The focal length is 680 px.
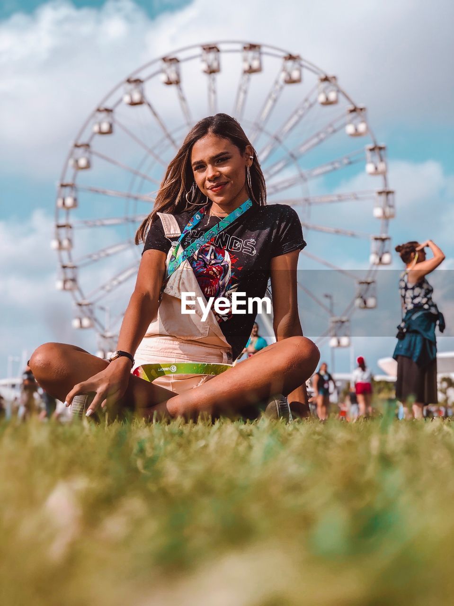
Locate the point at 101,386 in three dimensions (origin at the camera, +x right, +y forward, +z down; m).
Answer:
(-0.42, 2.24, 0.27)

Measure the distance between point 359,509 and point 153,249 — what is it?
2.39m

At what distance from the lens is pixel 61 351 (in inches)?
99.2

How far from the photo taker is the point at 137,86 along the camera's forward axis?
18.7 metres

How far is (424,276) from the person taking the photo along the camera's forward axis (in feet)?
19.9

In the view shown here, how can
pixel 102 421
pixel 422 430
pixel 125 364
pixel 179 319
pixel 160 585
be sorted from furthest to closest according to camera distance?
pixel 179 319
pixel 125 364
pixel 102 421
pixel 422 430
pixel 160 585

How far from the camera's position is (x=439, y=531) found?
485 millimetres

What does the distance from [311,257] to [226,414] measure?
16.5 metres

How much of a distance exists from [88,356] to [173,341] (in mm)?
394

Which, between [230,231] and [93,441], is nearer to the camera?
[93,441]

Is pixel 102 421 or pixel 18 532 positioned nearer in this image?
pixel 18 532

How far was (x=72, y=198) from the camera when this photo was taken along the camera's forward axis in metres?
18.2

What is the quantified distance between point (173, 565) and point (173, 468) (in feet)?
1.74

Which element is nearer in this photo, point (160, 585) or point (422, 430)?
point (160, 585)

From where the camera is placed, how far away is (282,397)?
249 centimetres

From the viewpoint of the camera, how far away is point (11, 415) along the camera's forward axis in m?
1.28

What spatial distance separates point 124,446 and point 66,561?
596 mm

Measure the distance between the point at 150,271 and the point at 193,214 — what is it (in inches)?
17.0

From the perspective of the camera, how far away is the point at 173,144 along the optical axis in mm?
17625

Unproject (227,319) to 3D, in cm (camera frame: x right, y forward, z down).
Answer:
(0, 290, 7)

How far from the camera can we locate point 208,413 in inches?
101

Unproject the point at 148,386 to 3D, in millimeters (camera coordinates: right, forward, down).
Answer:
(-302, 2629, 324)

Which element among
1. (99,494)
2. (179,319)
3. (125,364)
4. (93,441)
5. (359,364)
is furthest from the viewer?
(359,364)
